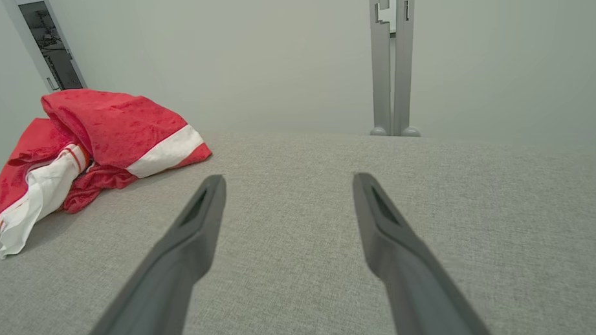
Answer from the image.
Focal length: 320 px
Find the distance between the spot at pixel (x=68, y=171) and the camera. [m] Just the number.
0.37

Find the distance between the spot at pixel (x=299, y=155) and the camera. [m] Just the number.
0.41

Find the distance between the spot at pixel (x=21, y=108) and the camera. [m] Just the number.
0.75

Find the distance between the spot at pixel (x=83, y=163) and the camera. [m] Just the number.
0.38

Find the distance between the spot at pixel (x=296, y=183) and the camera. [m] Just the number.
0.36

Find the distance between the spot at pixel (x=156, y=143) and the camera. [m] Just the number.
0.41

